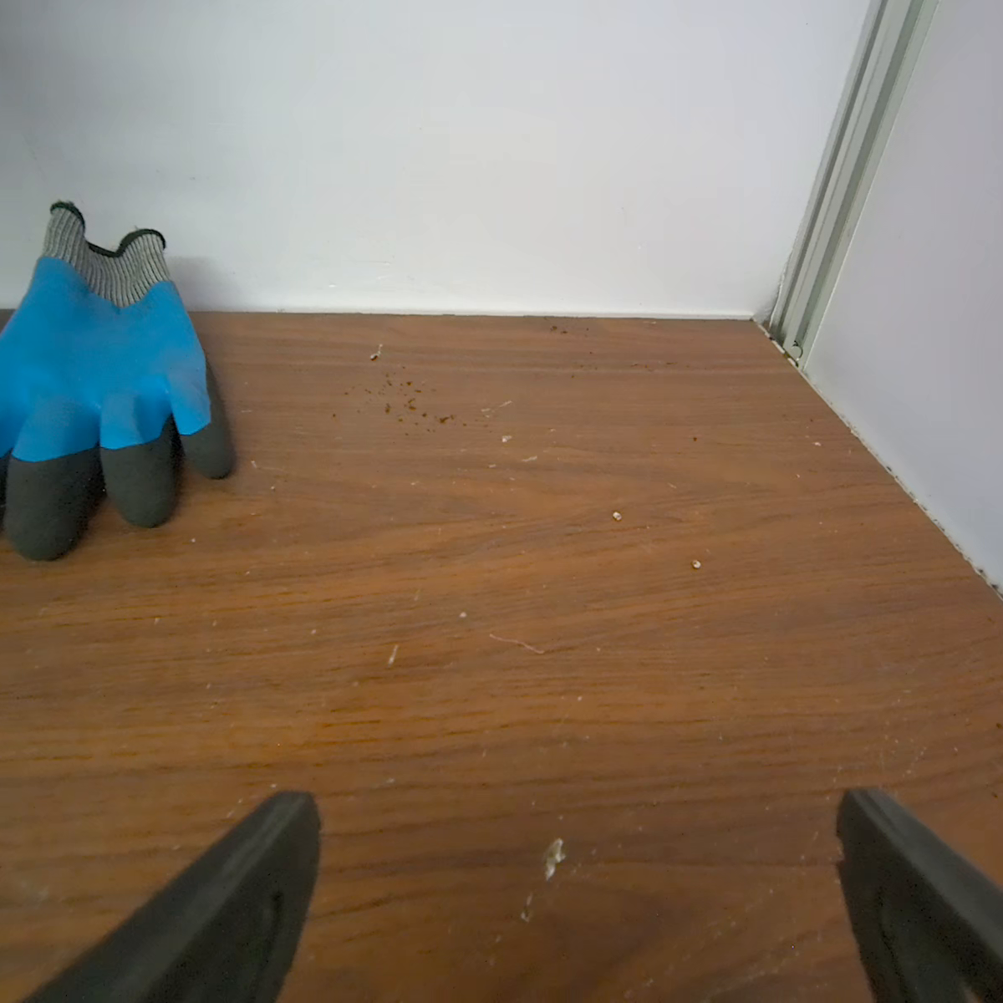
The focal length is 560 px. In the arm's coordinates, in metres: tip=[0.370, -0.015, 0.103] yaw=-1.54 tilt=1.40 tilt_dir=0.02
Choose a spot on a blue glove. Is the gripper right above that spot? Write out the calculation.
Blue glove: pixel (92, 378)
Where the gripper would land: (544, 994)
Gap right in the image ≈ -0.240 m
Gap up in the image ≈ 0.222 m
Image right, in the arm's axes = (cos(yaw), sin(yaw)) = (cos(-1.54), sin(-1.54)) = (0.031, -1.000)
Image up, in the arm's axes = (-sin(yaw), cos(yaw)) = (1.000, 0.031)
Move = gap right × image right + gap up × image up = -0.240 × (0.031, -1.000) + 0.222 × (1.000, 0.031) = (0.215, 0.247) m
New position = tip + move = (0.370, -0.015) + (0.215, 0.247) = (0.585, 0.232) m
Length of the move = √(0.215² + 0.247²) = 0.327 m
Lined up (within 0.02 m)? 0.327 ≥ 0.02, so no
